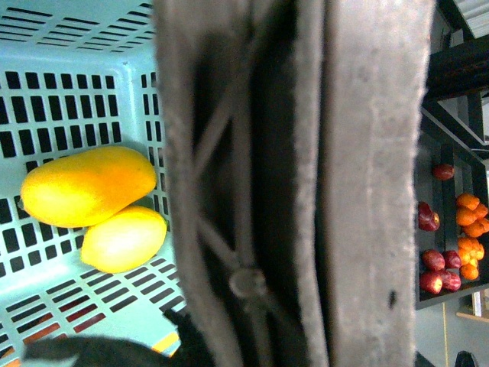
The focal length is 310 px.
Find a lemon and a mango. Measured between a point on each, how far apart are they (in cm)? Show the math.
Lemon: pixel (119, 244), depth: about 27.9 cm
Mango: pixel (77, 190), depth: about 24.5 cm
Gap in the image plane: about 5.3 cm
Depth gap = 27.9 - 24.5 = 3.4 cm
Straight-line distance = sqrt(gap in the image plane^2 + depth gap^2) = sqrt(5.3^2 + 3.4^2) = 6.3 cm
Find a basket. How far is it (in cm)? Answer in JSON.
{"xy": [79, 76], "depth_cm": 27.9}
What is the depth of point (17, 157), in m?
0.254
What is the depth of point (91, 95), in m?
0.288
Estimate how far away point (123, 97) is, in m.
0.308
